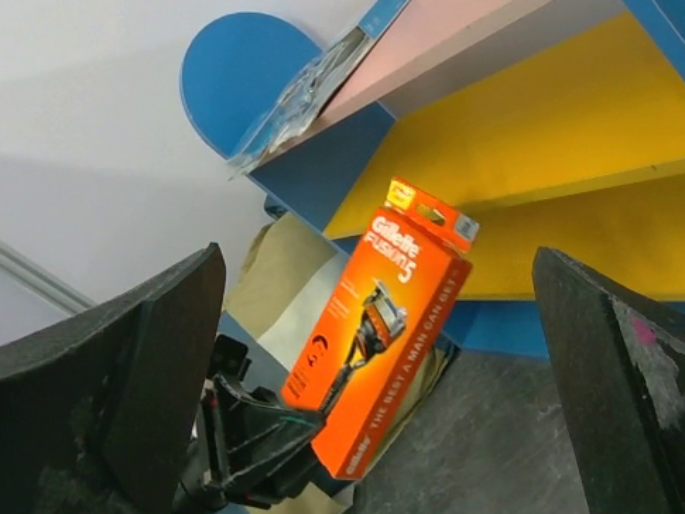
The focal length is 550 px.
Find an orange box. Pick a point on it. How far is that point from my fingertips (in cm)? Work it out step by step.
Where the fingertips would meet: pixel (377, 262), depth ≈ 14.9 cm
Orange box: pixel (379, 325), depth ≈ 39.9 cm
Forward = object depth - fingertip depth = 39.9 - 14.9 = 25.0 cm
Right of the fingertips ≈ -0.2 cm
Down from the fingertips ≈ 8.1 cm
Distance = √(forward² + right² + down²) = √(25.0² + (-0.2)² + 8.1²) = 26.3 cm
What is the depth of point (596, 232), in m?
0.53
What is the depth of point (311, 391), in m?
0.43
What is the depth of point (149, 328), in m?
0.10
